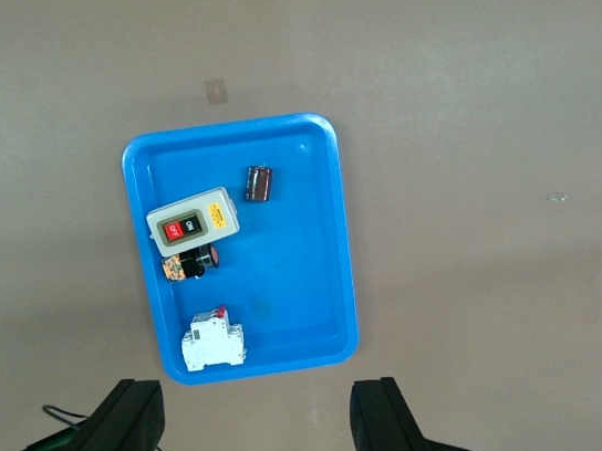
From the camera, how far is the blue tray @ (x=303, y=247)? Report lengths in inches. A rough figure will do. It's 23 inches away.
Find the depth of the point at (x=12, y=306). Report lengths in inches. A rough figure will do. Roughly 22 inches from the viewpoint.
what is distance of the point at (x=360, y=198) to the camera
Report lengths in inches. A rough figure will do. Roughly 23 inches.
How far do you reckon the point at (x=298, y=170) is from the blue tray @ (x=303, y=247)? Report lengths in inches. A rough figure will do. ~4 inches
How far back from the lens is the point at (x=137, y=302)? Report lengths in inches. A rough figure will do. It's roughly 22 inches from the lens.
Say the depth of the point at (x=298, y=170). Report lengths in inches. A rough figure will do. 22 inches.
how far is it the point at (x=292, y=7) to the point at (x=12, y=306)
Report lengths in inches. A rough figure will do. Just about 21 inches.
